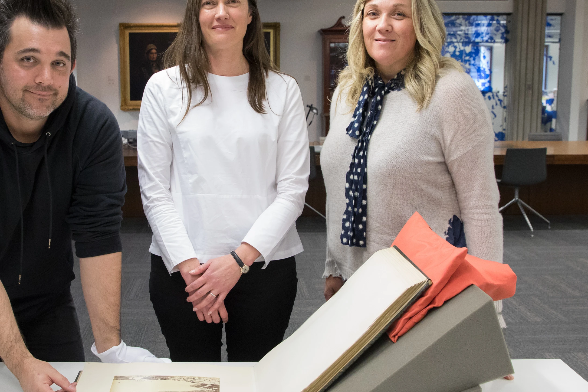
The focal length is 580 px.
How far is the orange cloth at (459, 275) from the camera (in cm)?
85.7
